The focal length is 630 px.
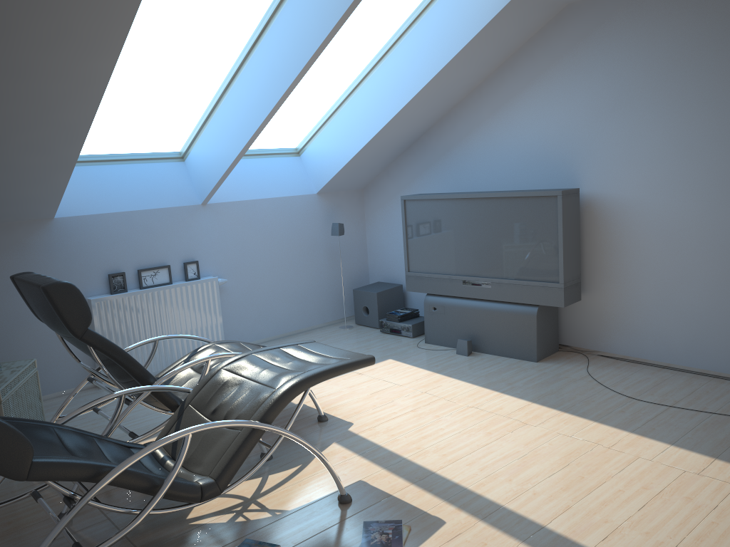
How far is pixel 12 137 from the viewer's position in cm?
404

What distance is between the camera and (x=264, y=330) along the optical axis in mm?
6671

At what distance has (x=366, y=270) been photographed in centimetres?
755

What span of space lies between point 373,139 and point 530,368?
2.65m

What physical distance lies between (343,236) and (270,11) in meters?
3.02

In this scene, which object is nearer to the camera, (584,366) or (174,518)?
(174,518)

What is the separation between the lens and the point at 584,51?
16.8ft

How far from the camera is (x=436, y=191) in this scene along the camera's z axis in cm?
656

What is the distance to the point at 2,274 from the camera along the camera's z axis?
5.02 metres

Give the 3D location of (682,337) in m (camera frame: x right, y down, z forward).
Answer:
(2.45, 0.49, 4.88)

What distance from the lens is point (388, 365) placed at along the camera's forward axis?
558 centimetres

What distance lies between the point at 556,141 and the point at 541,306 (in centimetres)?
143

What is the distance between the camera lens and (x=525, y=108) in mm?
5617

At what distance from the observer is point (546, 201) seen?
5136 millimetres

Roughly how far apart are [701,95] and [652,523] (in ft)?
10.2

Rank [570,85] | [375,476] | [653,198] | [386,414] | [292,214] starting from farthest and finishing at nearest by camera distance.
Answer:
[292,214] → [570,85] → [653,198] → [386,414] → [375,476]

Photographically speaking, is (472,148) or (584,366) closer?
(584,366)

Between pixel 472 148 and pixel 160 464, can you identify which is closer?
pixel 160 464

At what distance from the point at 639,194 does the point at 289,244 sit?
350cm

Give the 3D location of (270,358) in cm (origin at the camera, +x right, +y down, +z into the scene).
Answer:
(-54, 48, 358)

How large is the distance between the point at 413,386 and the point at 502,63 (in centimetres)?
301

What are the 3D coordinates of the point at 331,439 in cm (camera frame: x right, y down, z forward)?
(-22, 108, 411)

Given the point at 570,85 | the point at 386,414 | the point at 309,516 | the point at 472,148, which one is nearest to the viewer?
the point at 309,516
